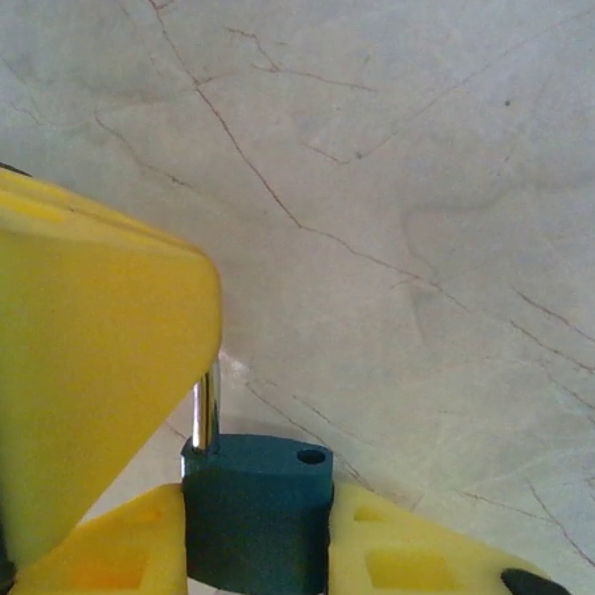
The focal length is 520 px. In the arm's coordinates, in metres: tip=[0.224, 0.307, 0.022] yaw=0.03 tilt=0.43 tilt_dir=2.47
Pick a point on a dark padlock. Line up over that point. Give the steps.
Dark padlock: pixel (260, 505)
Where the gripper would land: (255, 517)
Offset right in the image ≈ 0.004 m
Offset up in the image ≈ 0.009 m
Image right, in the arm's axes = (cos(yaw), sin(yaw)) = (cos(0.03), sin(0.03)) = (1.000, 0.030)
Image up, in the arm's axes = (-sin(yaw), cos(yaw)) = (-0.030, 1.000)
Move = offset right × image right + offset up × image up = 0.004 × (1.000, 0.030) + 0.009 × (-0.030, 1.000) = (0.004, 0.009) m
Target = tip + move = (0.224, 0.307) + (0.004, 0.009) = (0.228, 0.316) m
Length of the move = √(0.004² + 0.009²) = 0.010 m
Already lined up (within 0.02 m)? 0.010 < 0.02, so yes
